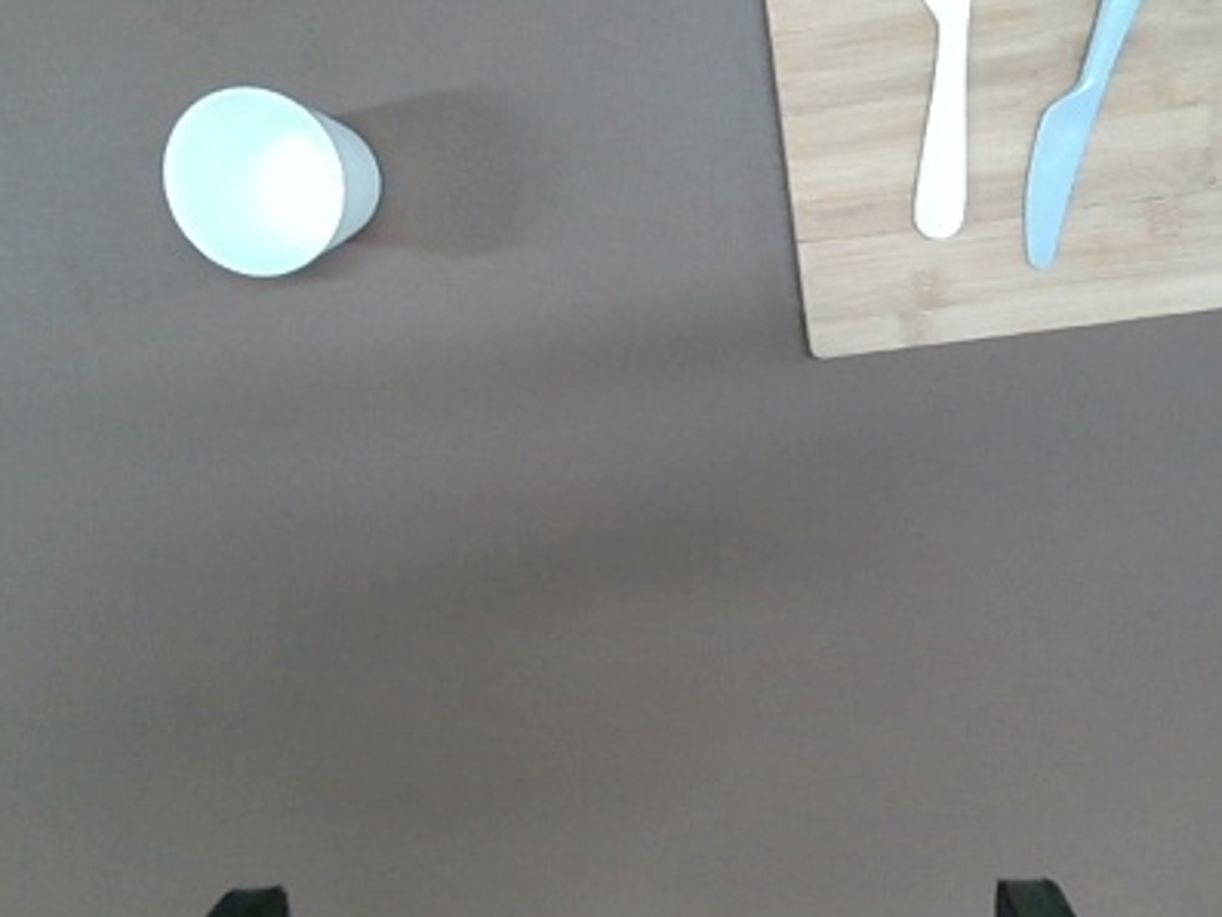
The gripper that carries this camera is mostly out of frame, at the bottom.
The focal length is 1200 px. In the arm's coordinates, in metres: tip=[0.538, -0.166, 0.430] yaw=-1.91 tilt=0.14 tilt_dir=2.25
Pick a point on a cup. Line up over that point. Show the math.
Cup: at (266, 176)
Spot straight below the gripper: (752, 385)
Error right in the image: about -0.201 m
Error up in the image: about 0.103 m
Image right, in the arm's axes = (cos(yaw), sin(yaw)) = (cos(-1.91), sin(-1.91)) = (-0.333, -0.943)
Image up, in the arm's axes = (-sin(yaw), cos(yaw)) = (0.943, -0.333)
Move = error right * image right + error up * image up = -0.201 * (-0.333, -0.943) + 0.103 * (0.943, -0.333) = (0.164, 0.155) m
New position = tip + move = (0.538, -0.166) + (0.164, 0.155) = (0.702, -0.011) m
Length of the move = sqrt(0.164^2 + 0.155^2) = 0.226 m
Lined up before moving (within 0.02 m)? 0.226 >= 0.02, so no
